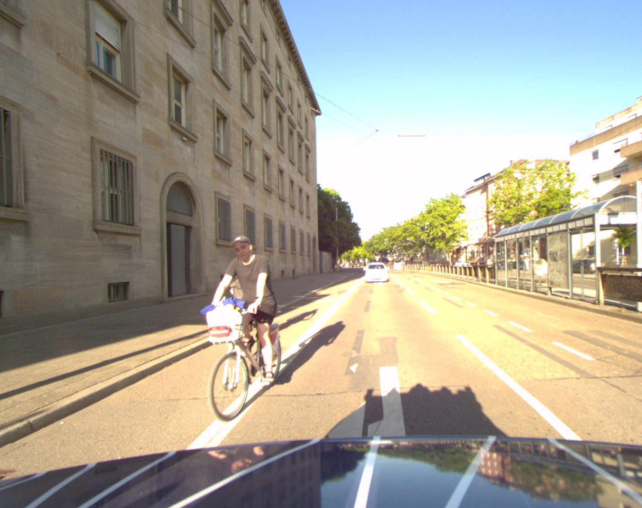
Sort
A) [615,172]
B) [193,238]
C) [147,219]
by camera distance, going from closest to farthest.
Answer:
[147,219] → [193,238] → [615,172]

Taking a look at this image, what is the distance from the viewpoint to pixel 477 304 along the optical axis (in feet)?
37.5

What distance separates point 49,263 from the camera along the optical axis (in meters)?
8.84

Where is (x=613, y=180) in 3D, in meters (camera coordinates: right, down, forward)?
(32.02, -8.12, 32.77)

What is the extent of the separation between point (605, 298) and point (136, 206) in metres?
14.0

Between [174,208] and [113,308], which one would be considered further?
[174,208]

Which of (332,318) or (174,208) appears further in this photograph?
(174,208)

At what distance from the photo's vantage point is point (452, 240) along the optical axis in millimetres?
62103

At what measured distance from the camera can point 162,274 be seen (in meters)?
12.6

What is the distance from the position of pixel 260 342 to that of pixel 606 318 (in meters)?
8.34

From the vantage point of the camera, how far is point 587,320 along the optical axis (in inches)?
295

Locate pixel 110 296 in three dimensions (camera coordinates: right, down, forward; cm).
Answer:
(-581, 123, 1081)

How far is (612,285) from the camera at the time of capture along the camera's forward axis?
7757 millimetres

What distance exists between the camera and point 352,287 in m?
21.8

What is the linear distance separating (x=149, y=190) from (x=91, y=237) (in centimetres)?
285

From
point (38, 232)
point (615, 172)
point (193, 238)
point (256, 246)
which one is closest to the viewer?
point (38, 232)

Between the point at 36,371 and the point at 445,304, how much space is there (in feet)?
35.2

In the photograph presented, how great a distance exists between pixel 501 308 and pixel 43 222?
12.2m

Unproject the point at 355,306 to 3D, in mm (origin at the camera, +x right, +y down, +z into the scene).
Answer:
(1387, 1987, 12720)

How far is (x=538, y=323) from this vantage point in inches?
296

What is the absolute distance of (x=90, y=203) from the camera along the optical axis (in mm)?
10011

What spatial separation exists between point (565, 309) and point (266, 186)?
61.9 feet

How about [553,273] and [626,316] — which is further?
[553,273]
